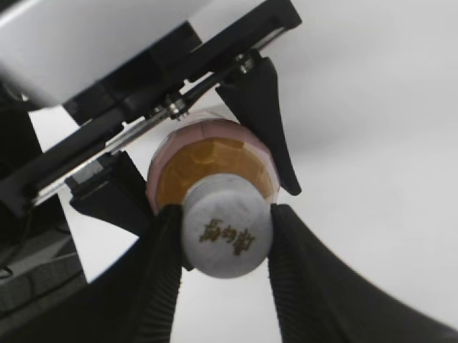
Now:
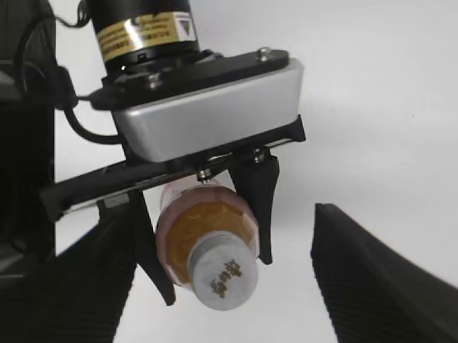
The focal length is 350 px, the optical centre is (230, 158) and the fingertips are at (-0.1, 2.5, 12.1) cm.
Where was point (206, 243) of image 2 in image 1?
[196, 193]
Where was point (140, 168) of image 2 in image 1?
[98, 123]
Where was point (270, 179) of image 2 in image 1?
[267, 88]
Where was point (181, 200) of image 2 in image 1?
[165, 149]
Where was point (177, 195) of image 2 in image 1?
[162, 145]
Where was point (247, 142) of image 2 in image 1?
[222, 50]
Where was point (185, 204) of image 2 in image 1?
[169, 152]
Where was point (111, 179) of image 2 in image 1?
[70, 147]
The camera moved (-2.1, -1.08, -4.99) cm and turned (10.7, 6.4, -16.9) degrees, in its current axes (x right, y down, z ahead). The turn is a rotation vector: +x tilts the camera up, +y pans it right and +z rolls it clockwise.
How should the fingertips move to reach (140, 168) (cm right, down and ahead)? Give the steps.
In image 1: (98, 123)
Lens distortion: small
Without the rotation = (98, 123) rotated by (-10.7, -6.4, 16.9) degrees = (61, 143)
Parallax in x = 61 - 140 = -79 px
Pixels from centre = 61 - 230 = -169 px
Depth = (focal length × move right - pixels from centre × move ahead) / parallax = (350 × (-2.1) - (-169) × (-4.99)) / (-79) = (-735 - 843.31) / (-79) = -1578.31 / (-79) = 20.0 cm
Right of the camera = (x - centre x) × depth / focal length = (140 - 230) × 20.0 / 350 = -5.1 cm
Down from the camera = (y - centre y) × depth / focal length = (168 - 158) × 20.0 / 350 = 0.6 cm
From the fingertips = (right, down, depth) - fingertips = (-5.1, 0.6, 20.0) - (-0.1, 2.5, 12.1) = (-5.0, -1.9, 7.9) cm
Between the fingers? no
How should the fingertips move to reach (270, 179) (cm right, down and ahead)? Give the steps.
In image 1: (267, 88)
Lens distortion: small
Without the rotation = (267, 88) rotated by (-10.7, -6.4, 16.9) degrees = (237, 161)
Parallax in x = 237 - 270 = -33 px
Pixels from centre = 237 - 230 = 7 px
Depth = (focal length × move right - pixels from centre × move ahead) / parallax = (350 × (-2.1) - 7 × (-4.99)) / (-33) = (-735 - (-34.93)) / (-33) = -700.07 / (-33) = 21.2 cm
Right of the camera = (x - centre x) × depth / focal length = (270 - 230) × 21.2 / 350 = 2.4 cm
Down from the camera = (y - centre y) × depth / focal length = (179 - 158) × 21.2 / 350 = 1.3 cm
From the fingertips = (right, down, depth) - fingertips = (2.4, 1.3, 21.2) - (-0.1, 2.5, 12.1) = (2.5, -1.2, 9.1) cm
Between the fingers? no
